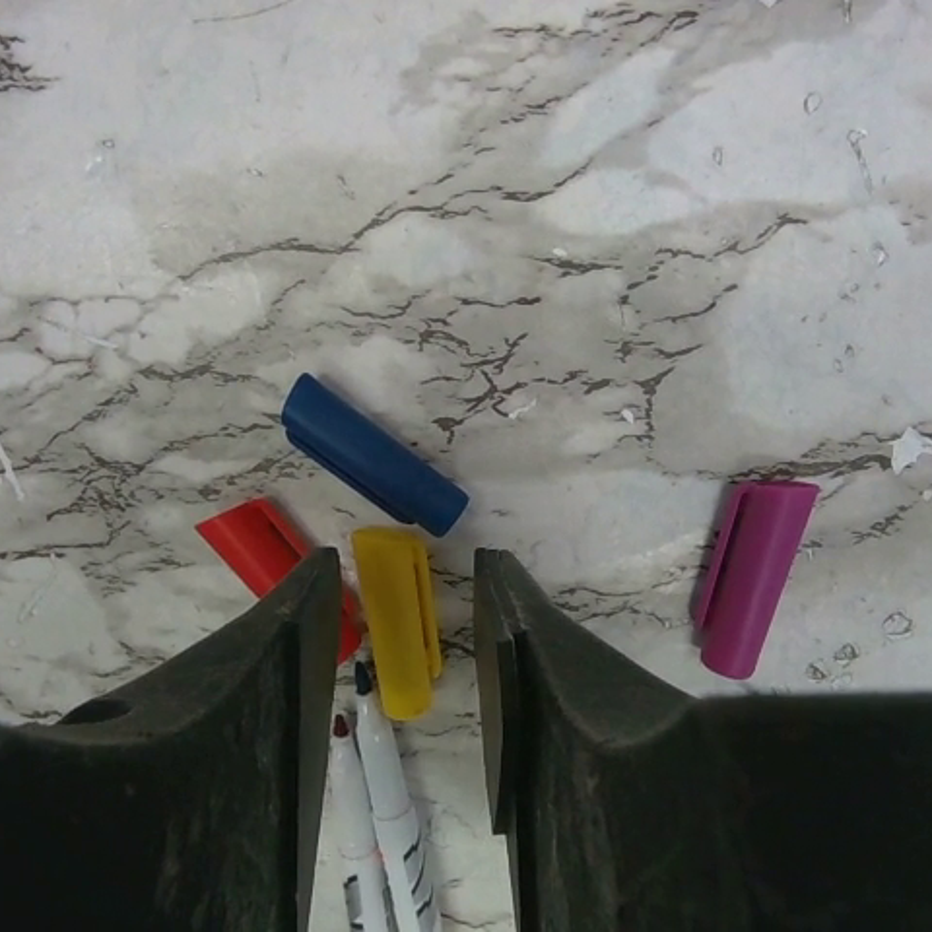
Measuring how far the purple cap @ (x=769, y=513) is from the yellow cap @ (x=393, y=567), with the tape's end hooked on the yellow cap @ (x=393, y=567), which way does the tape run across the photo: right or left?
right
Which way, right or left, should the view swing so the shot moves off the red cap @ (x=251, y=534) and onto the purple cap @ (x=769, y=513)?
right
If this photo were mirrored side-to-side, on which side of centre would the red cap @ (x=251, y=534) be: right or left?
right
